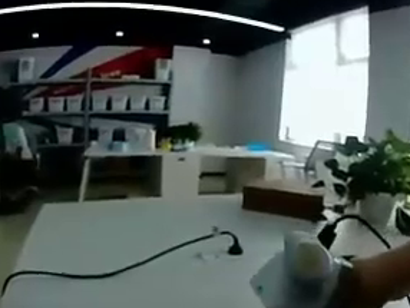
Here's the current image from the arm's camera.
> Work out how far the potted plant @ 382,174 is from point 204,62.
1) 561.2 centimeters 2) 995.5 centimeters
1) 561.2 centimeters
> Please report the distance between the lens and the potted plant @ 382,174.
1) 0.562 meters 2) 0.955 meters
2) 0.955 meters
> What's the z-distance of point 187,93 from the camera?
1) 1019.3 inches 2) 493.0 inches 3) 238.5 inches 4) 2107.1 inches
3) 238.5 inches
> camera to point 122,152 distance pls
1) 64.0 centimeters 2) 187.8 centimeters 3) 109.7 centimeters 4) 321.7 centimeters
4) 321.7 centimeters
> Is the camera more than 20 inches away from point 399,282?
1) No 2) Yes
1) No
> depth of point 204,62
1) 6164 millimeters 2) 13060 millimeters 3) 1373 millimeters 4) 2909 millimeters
1) 6164 millimeters
